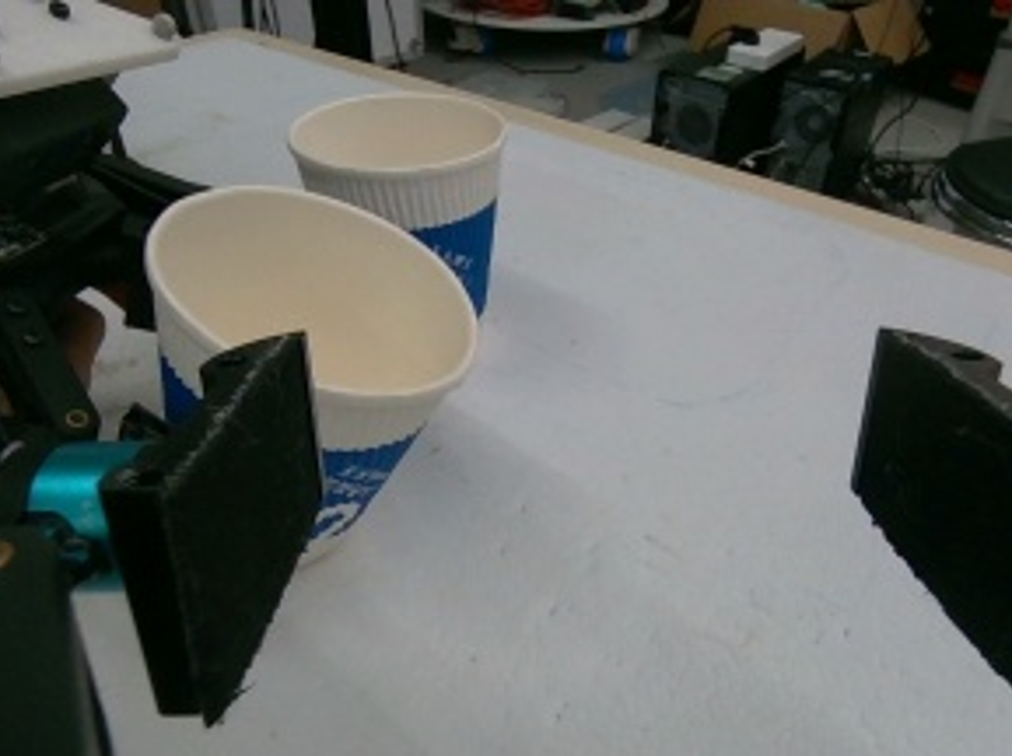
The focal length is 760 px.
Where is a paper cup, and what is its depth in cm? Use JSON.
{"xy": [274, 260], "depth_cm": 20.1}
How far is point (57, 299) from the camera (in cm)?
21.0
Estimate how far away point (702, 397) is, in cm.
30.6
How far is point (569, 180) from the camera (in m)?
0.463
